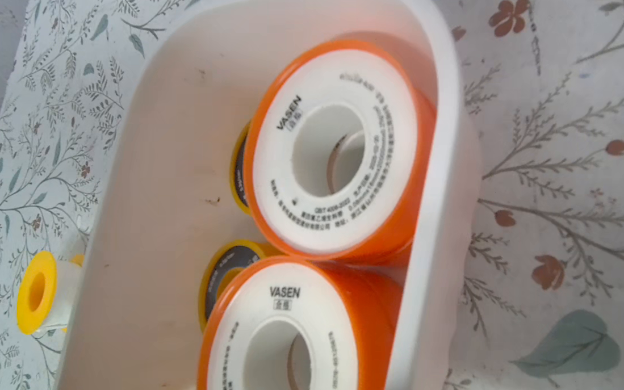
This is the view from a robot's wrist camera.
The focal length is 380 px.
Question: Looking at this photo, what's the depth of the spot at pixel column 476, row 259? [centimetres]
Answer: 14.1 cm.

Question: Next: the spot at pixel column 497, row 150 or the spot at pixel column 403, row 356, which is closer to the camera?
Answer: The spot at pixel column 403, row 356.

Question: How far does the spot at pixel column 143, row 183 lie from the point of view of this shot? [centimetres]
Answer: 19.8 cm.

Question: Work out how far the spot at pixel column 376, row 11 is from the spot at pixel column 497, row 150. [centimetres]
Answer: 6.8 cm.

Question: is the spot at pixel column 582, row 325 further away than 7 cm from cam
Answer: Yes.

